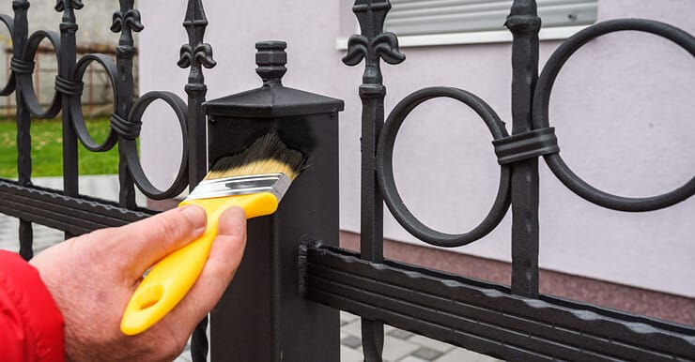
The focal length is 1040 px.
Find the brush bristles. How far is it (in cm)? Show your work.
Location: (260, 160)
Endpoints: (210, 169), (302, 155)
Apparent span = sqrt((302 - 210)^2 + (169 - 155)^2) = 93 px
Real span ≈ 7.2 cm
Distance from the camera = focal length * real span / apparent span = 1040 * 7.2 / 93 = 80.5 cm
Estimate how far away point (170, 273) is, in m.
0.672
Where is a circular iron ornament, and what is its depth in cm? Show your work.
Location: (390, 181)
Endpoints: (422, 89), (455, 245)
Apparent span = sqrt((455 - 422)^2 + (245 - 89)^2) = 159 px
Real span ≈ 11.7 cm
Distance from the camera = focal length * real span / apparent span = 1040 * 11.7 / 159 = 76.5 cm
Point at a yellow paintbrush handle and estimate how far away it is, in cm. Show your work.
Location: (184, 263)
Endpoints: (122, 331), (261, 192)
Apparent span = sqrt((261 - 122)^2 + (331 - 192)^2) = 197 px
Real span ≈ 12.6 cm
Distance from the camera = focal length * real span / apparent span = 1040 * 12.6 / 197 = 66.5 cm
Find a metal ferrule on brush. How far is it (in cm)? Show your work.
Location: (241, 186)
Endpoints: (191, 191), (291, 181)
Apparent span = sqrt((291 - 191)^2 + (191 - 181)^2) = 100 px
Real span ≈ 7.5 cm
Distance from the camera = focal length * real span / apparent span = 1040 * 7.5 / 100 = 78.0 cm
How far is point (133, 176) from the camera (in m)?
0.977
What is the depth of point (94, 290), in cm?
67.0
